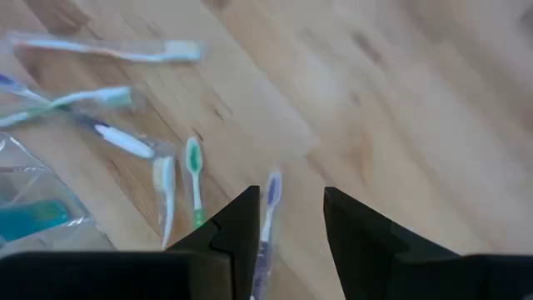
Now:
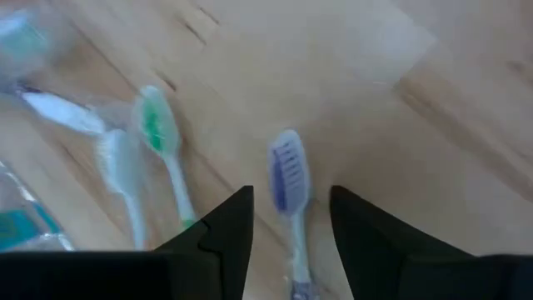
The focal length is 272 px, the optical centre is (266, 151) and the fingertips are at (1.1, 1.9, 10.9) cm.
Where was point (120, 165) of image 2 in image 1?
[168, 176]
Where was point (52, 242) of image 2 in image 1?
[84, 224]
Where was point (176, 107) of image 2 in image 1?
[202, 149]
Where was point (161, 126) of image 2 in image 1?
[197, 158]
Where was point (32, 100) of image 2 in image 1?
[101, 129]
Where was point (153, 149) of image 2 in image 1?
[189, 170]
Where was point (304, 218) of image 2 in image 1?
[274, 209]
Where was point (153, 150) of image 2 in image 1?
[189, 170]
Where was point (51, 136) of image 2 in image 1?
[101, 153]
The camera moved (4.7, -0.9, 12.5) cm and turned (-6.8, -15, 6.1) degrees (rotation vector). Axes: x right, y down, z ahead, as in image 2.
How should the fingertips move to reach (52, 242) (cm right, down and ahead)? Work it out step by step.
Match in image 1: (84, 224)
Lens distortion: small
Corrected for the turn = (84, 224) rotated by (6.8, 15, -6.1) degrees = (182, 196)
Disparity in x = 182 - 52 = 130 px
Pixels from centre = 182 - 266 = -84 px
Depth = (focal length * move right - pixels from centre * move ahead) / disparity = (272 * 4.7 - (-84) * 12.5) / 130 = (1278.4 - (-1050)) / 130 = 2328.4 / 130 = 17.9 cm
Right of the camera ~ -14.3 cm
Down from the camera ~ 6.0 cm
Offset = (right, down, depth) - fingertips = (-14.3, 6.0, 17.9) - (1.1, 1.9, 10.9) = (-15.4, 4.1, 7.0) cm
Between the fingers? no
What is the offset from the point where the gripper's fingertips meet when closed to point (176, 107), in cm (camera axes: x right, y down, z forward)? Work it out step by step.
Match in image 1: (202, 149)
Lens distortion: small
Corrected for the turn = (202, 149) rotated by (6.8, 15, -6.1) degrees = (273, 120)
Disparity in x = 273 - 176 = 97 px
Pixels from centre = 273 - 266 = 7 px
Depth = (focal length * move right - pixels from centre * move ahead) / disparity = (272 * 4.7 - 7 * 12.5) / 97 = (1278.4 - 87.5) / 97 = 1190.9 / 97 = 12.3 cm
Right of the camera = (x - centre x) * depth / focal length = (176 - 266) * 12.3 / 272 = -4.1 cm
Down from the camera = (y - centre y) * depth / focal length = (107 - 151) * 12.3 / 272 = -2.0 cm
Offset = (right, down, depth) - fingertips = (-4.1, -2.0, 12.3) - (1.1, 1.9, 10.9) = (-5.2, -3.9, 1.4) cm
Between the fingers? no
